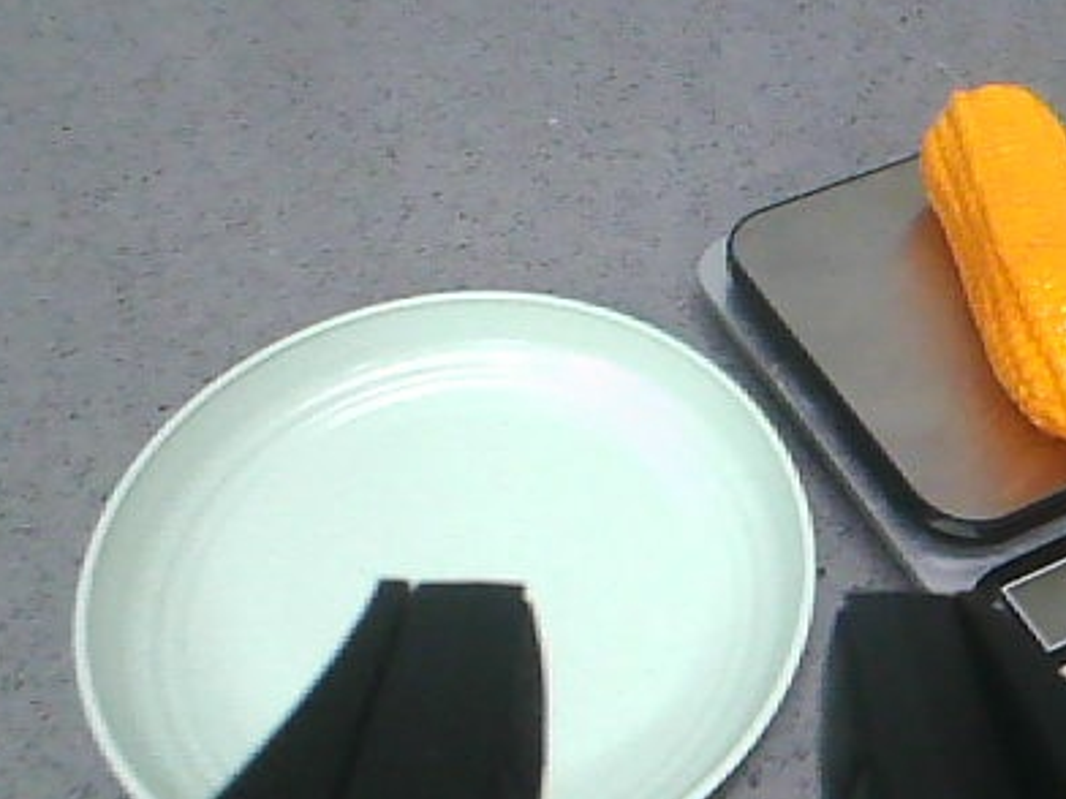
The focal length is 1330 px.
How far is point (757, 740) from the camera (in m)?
0.358
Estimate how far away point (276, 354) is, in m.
0.417
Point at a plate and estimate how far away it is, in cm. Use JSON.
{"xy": [534, 441], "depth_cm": 42.1}
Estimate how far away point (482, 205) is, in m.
0.512
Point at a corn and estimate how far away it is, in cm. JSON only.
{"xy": [1053, 313], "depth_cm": 36.6}
